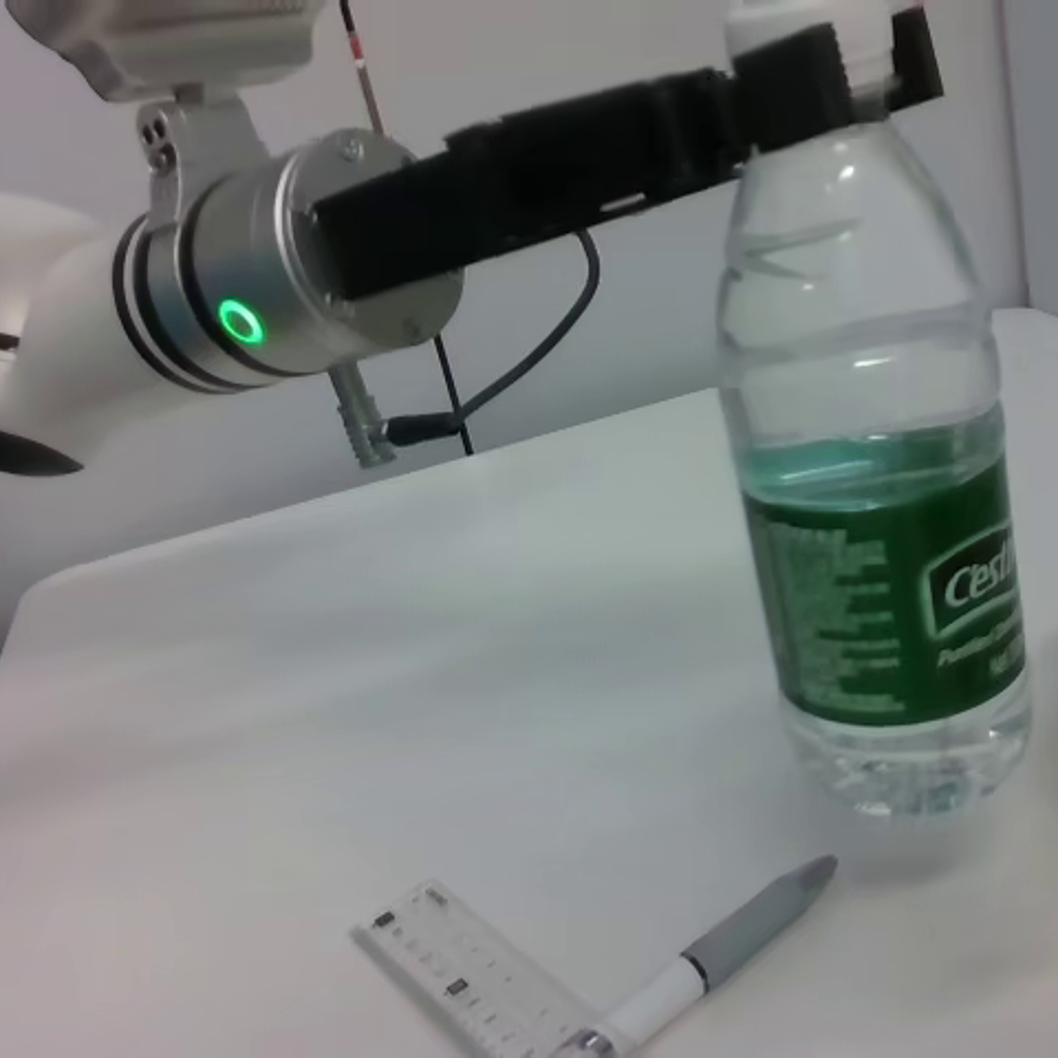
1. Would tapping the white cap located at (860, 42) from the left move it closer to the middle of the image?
no
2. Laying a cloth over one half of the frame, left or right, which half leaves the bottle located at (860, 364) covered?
right
